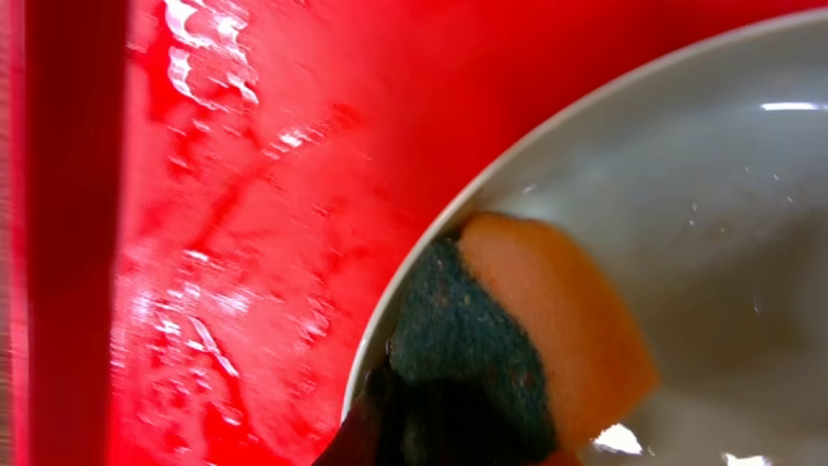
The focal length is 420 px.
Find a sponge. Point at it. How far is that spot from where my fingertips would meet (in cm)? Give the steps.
Where the fingertips would meet: at (410, 383), depth ~ 9.5 cm
Sponge: at (515, 325), depth ~ 8.1 cm
Forward = object depth - fingertip depth = 8.1 - 9.5 = -1.4 cm
Right of the fingertips ~ 2.0 cm
Down from the fingertips ~ -1.6 cm
Straight-line distance = sqrt(forward**2 + right**2 + down**2) = sqrt((-1.4)**2 + 2.0**2 + (-1.6)**2) = 2.9 cm
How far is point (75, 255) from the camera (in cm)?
9.8
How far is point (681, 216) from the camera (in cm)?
9.0
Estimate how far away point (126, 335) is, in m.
0.112
